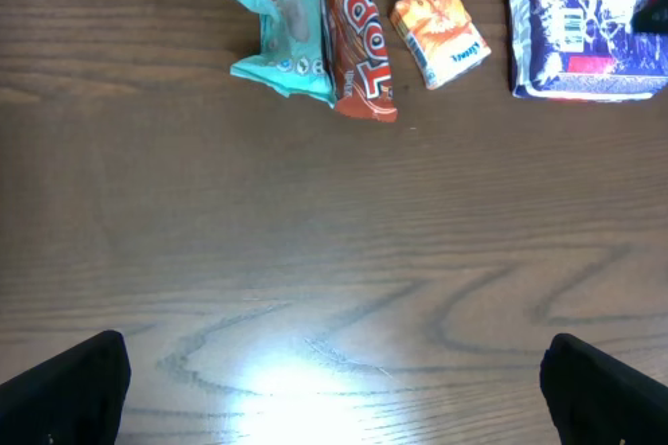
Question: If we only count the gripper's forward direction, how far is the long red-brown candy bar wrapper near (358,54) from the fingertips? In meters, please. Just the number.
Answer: 0.273

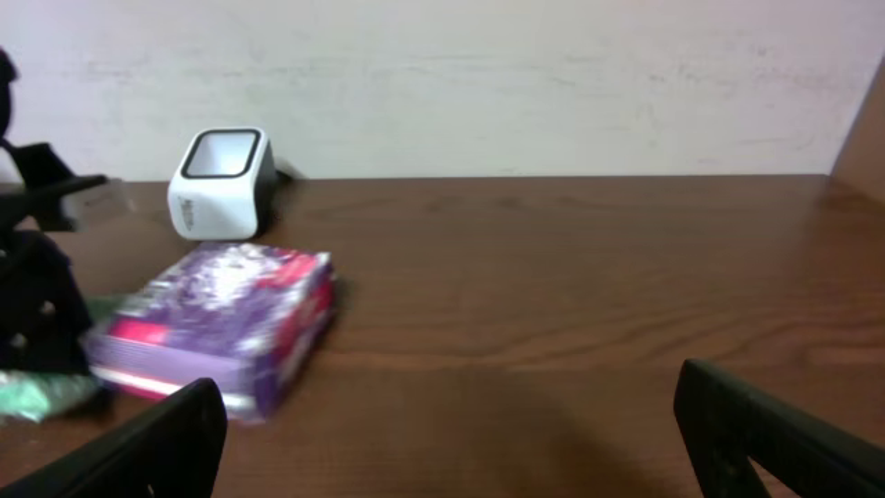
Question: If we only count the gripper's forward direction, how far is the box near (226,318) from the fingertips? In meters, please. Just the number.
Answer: 0.162

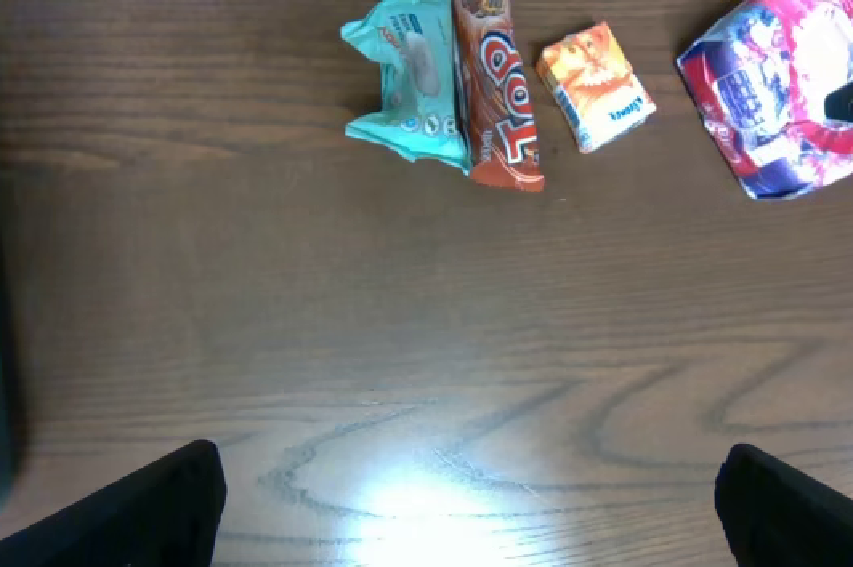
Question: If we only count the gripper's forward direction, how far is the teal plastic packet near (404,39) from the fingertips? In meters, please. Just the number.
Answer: 0.282

